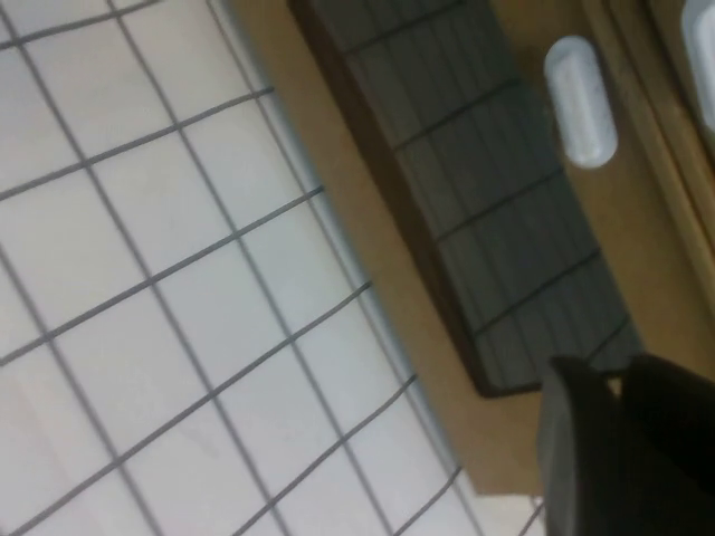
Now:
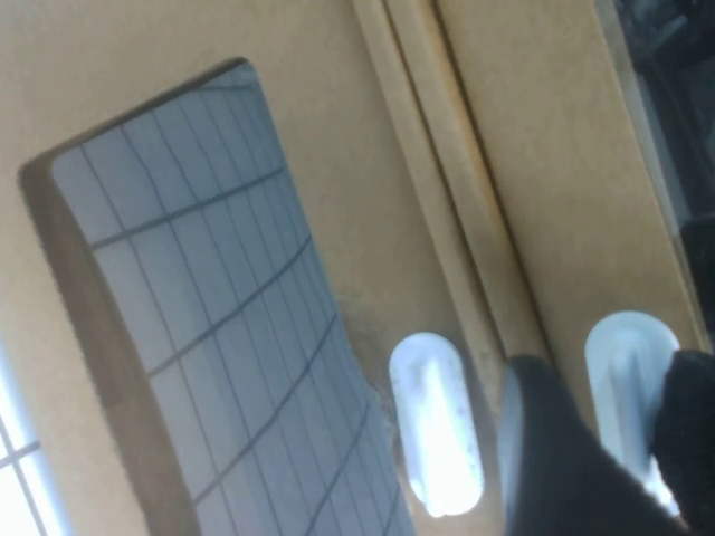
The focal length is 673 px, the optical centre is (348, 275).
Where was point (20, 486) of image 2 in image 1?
[312, 212]
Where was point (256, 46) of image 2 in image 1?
out of view
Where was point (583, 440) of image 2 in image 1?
on the gripper
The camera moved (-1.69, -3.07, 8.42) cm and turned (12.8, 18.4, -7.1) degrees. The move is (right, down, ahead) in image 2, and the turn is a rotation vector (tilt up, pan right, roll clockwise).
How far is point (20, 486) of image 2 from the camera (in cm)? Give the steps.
Same point in image 1: (312, 212)
Lens distortion: small
Without the rotation = (312, 212) rotated by (-12.8, -18.4, 7.1) degrees = (82, 346)
Shift in y = 346 − 486 = -140 px
Pixels from centre = 346 − 275 = 71 px
Depth = (focal length × move down − pixels from centre × move ahead) ÷ shift = (673 × (-3.07) − 71 × 8.42) ÷ (-140) = (-2066.11 − 597.82) ÷ (-140) = -2663.93 ÷ (-140) = 19.0 cm
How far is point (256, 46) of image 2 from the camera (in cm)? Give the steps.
Same point in image 1: out of view, so can't triangulate
Estimated depth ≈ 14.0 cm
